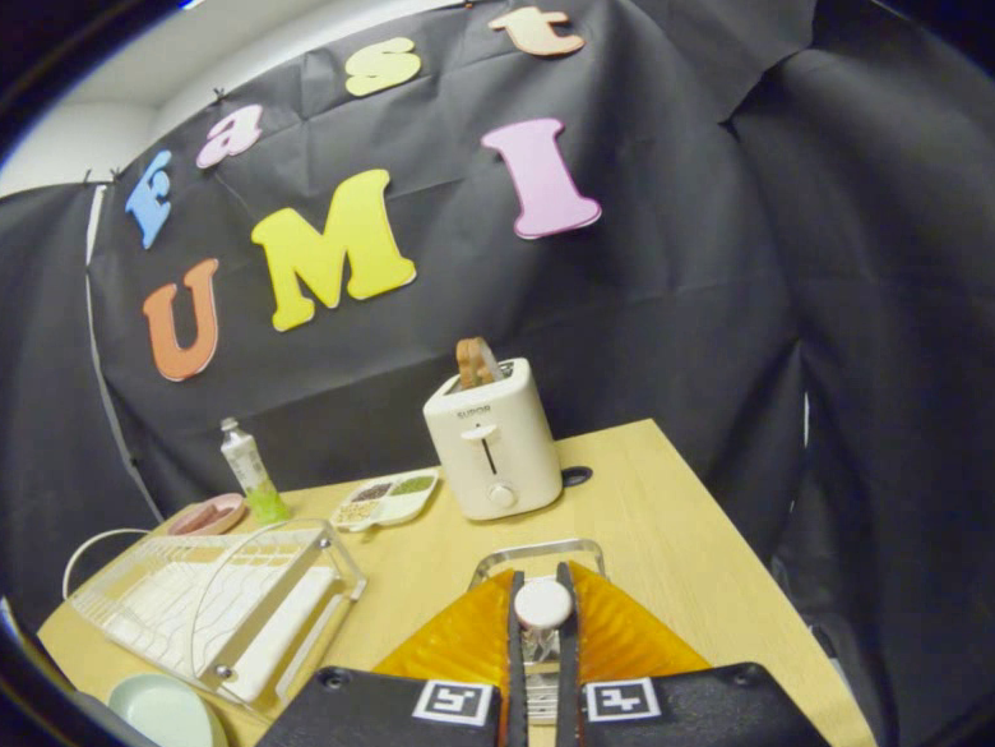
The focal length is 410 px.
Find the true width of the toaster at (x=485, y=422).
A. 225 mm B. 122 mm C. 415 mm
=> B. 122 mm
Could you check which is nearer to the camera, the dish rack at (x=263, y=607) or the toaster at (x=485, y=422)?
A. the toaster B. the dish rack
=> B. the dish rack
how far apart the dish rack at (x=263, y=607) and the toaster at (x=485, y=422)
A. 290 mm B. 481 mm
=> A. 290 mm
